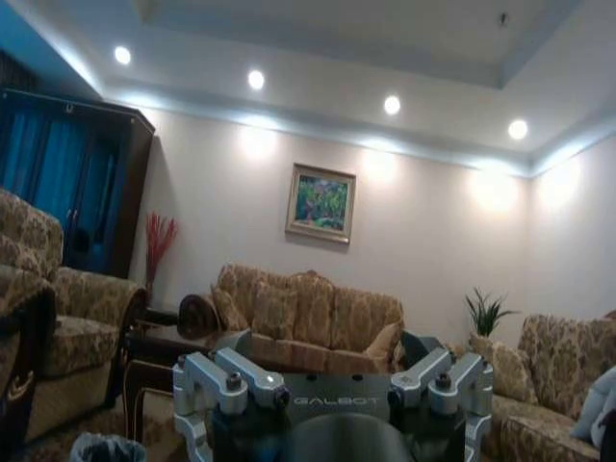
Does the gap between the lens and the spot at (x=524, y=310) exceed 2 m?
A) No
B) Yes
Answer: B
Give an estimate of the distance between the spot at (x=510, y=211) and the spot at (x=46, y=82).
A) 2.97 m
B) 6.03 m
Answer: B
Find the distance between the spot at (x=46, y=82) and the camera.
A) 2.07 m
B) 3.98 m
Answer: B
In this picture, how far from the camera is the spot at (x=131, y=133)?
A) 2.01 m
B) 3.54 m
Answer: B
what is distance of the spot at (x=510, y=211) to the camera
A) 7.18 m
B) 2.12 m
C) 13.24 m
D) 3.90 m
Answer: D
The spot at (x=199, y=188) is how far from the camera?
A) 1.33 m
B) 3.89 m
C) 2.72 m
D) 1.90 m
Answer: B
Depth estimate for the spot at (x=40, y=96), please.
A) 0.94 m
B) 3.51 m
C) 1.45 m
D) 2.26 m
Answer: B
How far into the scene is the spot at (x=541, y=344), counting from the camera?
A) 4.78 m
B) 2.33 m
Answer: B
